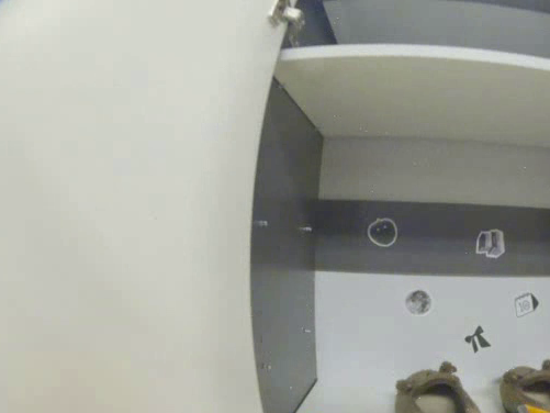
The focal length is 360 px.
distance from the open shoe cabinet @ (478, 89) to point (338, 368)? (Unit: m) Number only.
=> 0.506
distance from point (224, 135) to point (298, 317)? (Unit: m) Number only.
=> 0.314
distance from point (369, 115) to point (535, 91)? (Unit: m) Number only.
=> 0.220
distance from point (210, 191) to point (546, 120)? (Unit: m) Number only.
=> 0.414
